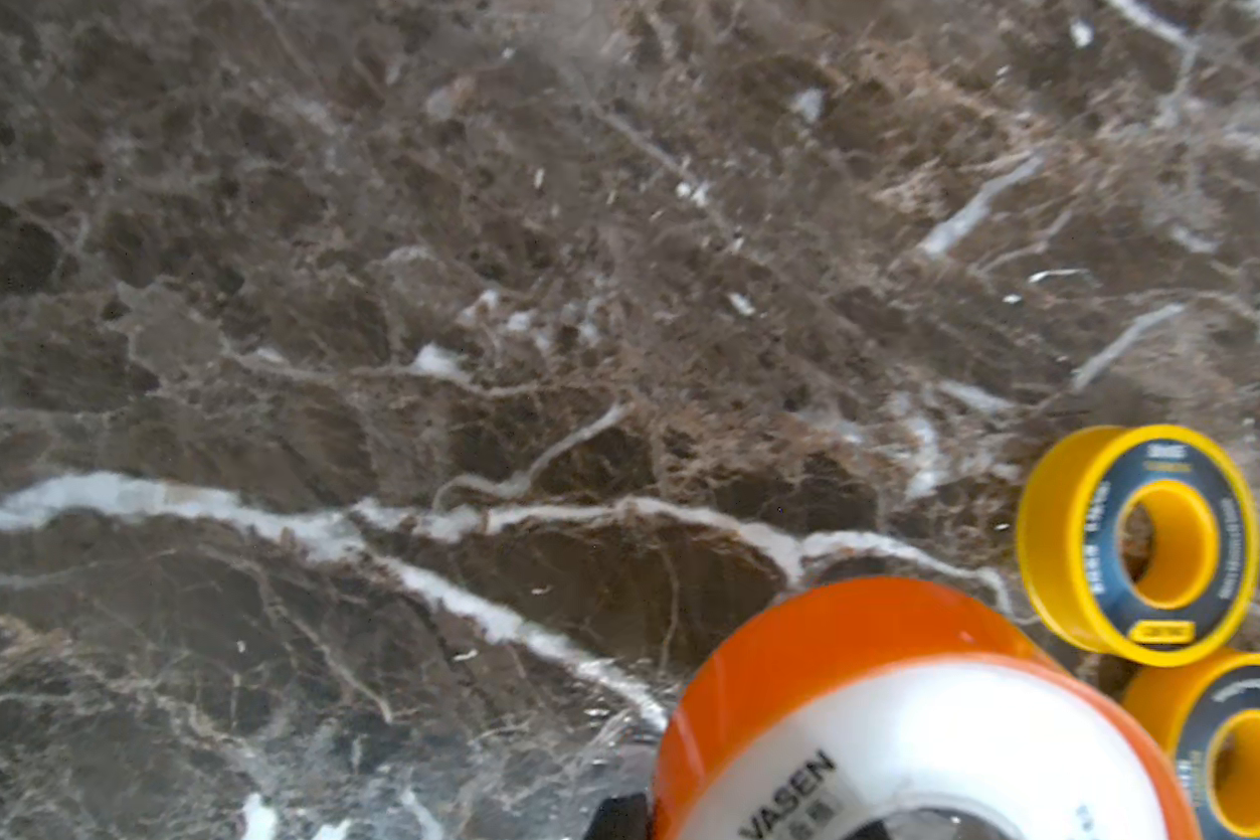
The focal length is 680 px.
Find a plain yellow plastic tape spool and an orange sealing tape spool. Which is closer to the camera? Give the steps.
Plain yellow plastic tape spool: pixel (1165, 614), depth ≈ 16.3 cm
Orange sealing tape spool: pixel (877, 702), depth ≈ 7.8 cm
Compare the depths: 7.8 < 16.3
Closer to the camera: orange sealing tape spool
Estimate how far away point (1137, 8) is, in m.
0.190
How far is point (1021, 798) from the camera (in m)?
0.082
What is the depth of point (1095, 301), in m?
0.183
